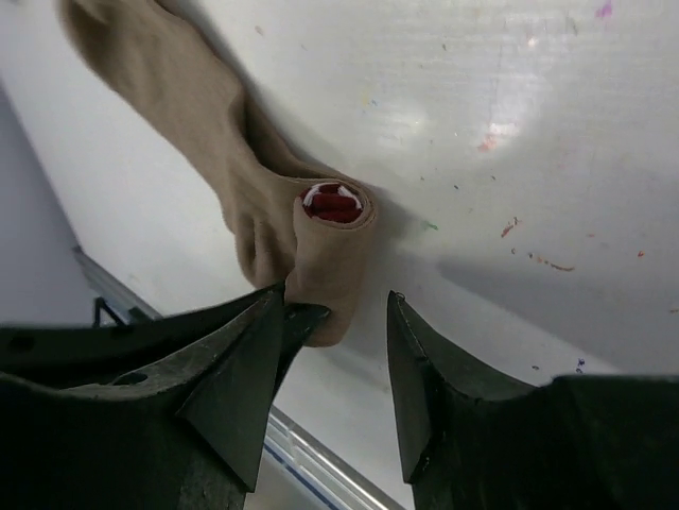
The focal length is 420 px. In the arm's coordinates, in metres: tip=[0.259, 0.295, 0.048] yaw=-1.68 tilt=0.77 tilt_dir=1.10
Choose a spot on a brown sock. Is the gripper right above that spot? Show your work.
Brown sock: pixel (152, 57)
Going straight down, the gripper lands at: (397, 258)
Offset right in the picture ≈ -0.153 m
Offset up in the picture ≈ 0.060 m
Picture right, in the arm's axes = (cos(yaw), sin(yaw)) = (cos(-1.68), sin(-1.68)) = (-0.109, -0.994)
Picture up, in the arm's axes = (-sin(yaw), cos(yaw)) = (0.994, -0.109)
Move = offset right × picture right + offset up × picture up = -0.153 × (-0.109, -0.994) + 0.060 × (0.994, -0.109) = (0.076, 0.146) m
Goal = tip + move = (0.259, 0.295) + (0.076, 0.146) = (0.335, 0.441) m
Length of the move = √(0.076² + 0.146²) = 0.165 m
Lined up (within 0.02 m)? 0.165 ≥ 0.02, so no
